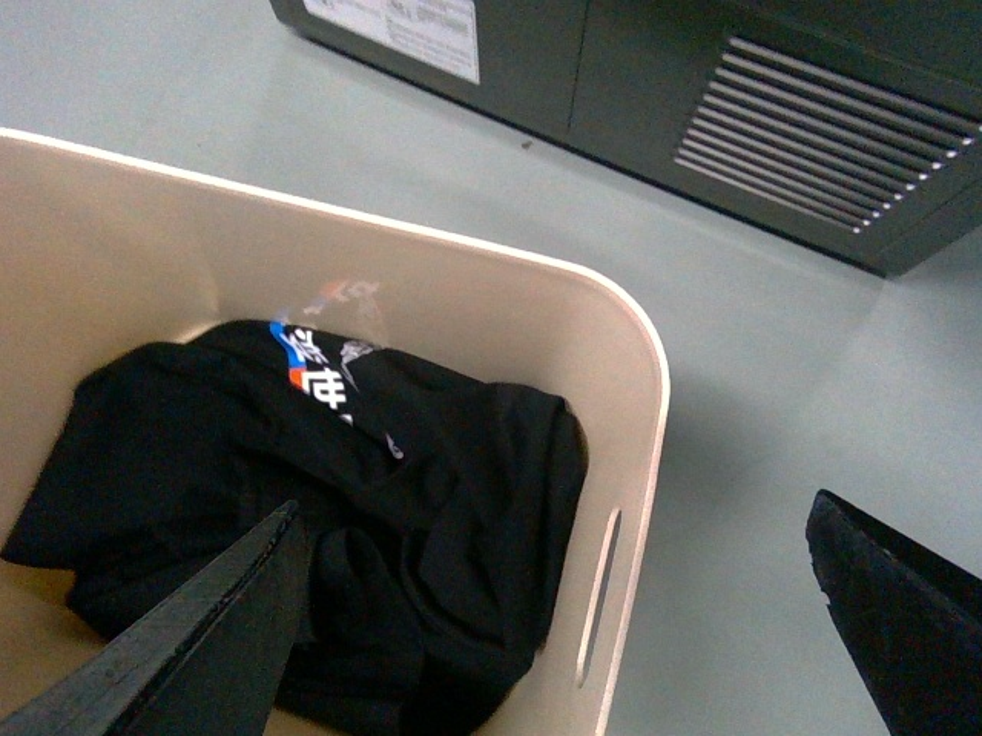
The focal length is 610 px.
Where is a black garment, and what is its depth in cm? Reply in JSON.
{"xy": [434, 479], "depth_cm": 36.8}
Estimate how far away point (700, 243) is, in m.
0.50
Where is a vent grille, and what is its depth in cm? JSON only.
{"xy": [826, 144], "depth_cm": 39.1}
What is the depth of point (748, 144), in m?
0.42
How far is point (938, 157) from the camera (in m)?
0.37
